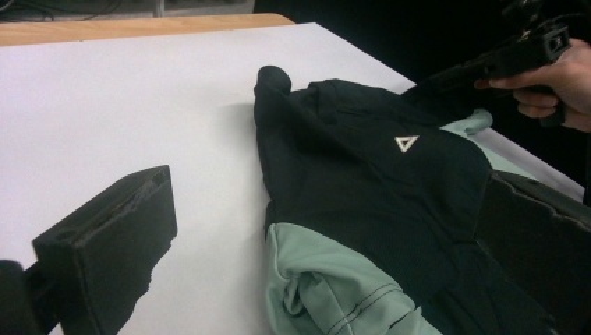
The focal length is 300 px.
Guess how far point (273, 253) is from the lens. 17.2 cm
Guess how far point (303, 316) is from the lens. 16.6 cm
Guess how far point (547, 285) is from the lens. 6.5 cm
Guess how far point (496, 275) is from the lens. 22.4 cm
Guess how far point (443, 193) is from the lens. 27.6 cm
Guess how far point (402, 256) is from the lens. 18.2 cm
